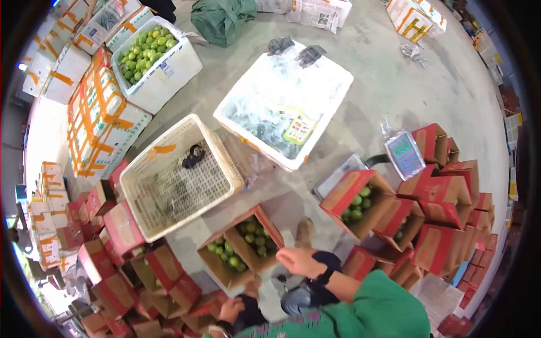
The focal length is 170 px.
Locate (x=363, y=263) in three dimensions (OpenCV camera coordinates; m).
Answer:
(0.535, 0.538, 0.720)

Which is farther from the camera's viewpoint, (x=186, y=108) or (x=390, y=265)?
(x=186, y=108)

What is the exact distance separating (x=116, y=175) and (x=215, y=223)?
0.76 metres

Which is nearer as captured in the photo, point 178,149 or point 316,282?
point 316,282

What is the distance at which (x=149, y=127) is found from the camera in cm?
106.0

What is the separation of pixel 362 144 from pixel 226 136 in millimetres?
848

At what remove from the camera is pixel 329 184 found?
892mm

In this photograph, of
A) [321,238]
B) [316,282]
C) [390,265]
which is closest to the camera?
[316,282]

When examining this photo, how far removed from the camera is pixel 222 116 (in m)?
0.72

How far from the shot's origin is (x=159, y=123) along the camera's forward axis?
1.04 meters

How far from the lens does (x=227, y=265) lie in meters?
0.79

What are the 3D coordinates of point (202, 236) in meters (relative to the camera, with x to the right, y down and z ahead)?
(-0.375, 0.426, 0.924)

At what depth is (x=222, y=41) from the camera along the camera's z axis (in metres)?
0.99

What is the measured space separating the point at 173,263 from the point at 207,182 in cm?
60.6

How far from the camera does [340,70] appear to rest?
0.75m

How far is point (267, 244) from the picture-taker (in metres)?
0.90

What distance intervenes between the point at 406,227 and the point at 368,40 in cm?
142.8

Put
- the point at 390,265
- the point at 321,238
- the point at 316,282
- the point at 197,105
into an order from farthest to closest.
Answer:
the point at 197,105
the point at 321,238
the point at 390,265
the point at 316,282

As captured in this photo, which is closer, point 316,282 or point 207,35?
point 316,282

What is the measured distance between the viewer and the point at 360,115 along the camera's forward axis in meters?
0.99

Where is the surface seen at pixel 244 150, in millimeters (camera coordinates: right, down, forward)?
(-121, -82, 986)

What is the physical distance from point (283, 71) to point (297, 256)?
79.9 centimetres

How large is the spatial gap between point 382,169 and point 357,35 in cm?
111.1
